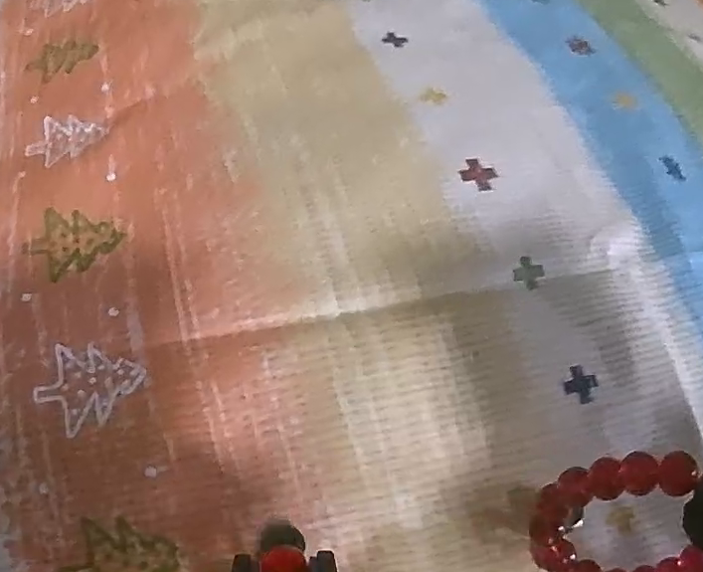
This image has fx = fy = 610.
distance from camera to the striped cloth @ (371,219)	11 inches
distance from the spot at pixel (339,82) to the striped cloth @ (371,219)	4 inches
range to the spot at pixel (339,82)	13 inches
